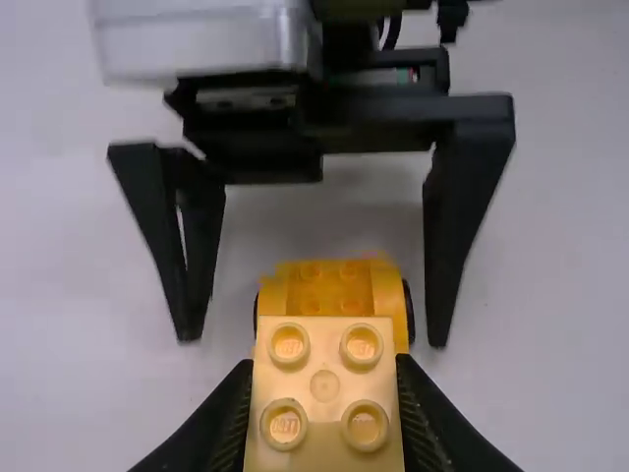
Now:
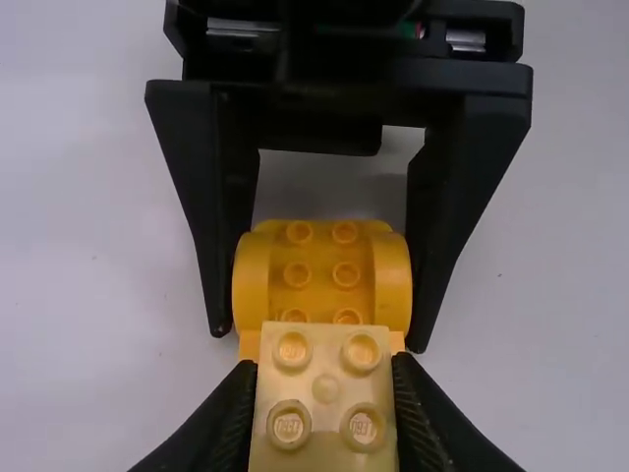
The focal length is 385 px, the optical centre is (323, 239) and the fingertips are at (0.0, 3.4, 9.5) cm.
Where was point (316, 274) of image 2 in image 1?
[327, 305]
